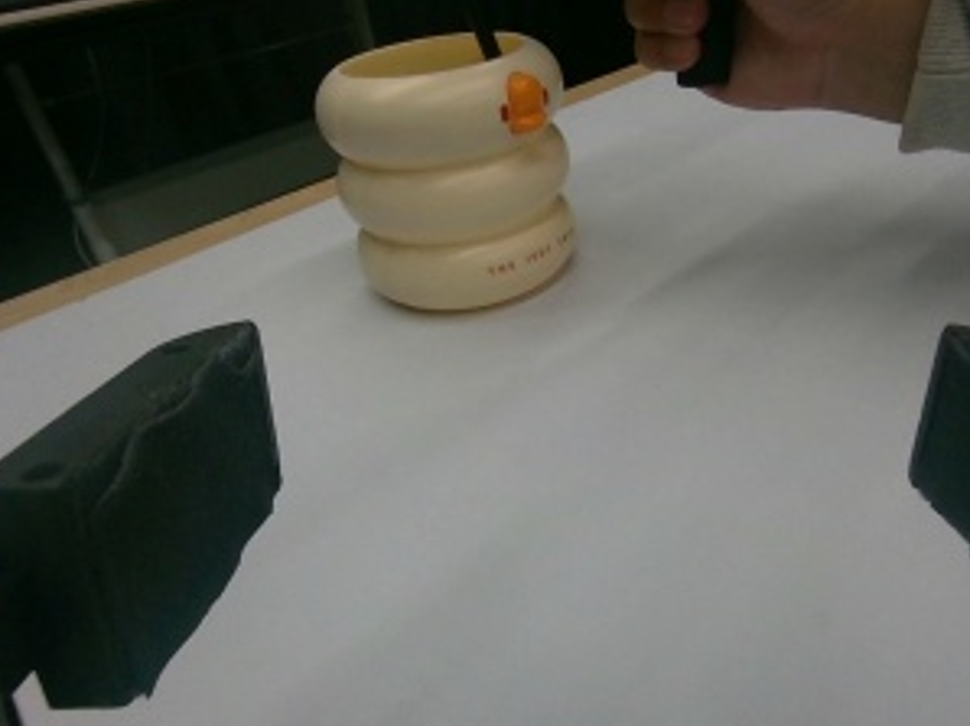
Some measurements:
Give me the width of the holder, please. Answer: 0.096 meters
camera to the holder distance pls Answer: 0.273 meters
